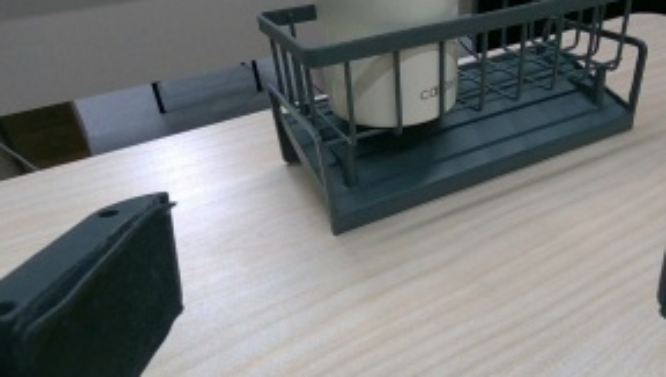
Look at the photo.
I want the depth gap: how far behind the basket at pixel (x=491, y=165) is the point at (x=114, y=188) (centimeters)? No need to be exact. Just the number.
5
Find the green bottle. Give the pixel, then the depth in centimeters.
Can't see any green bottle.
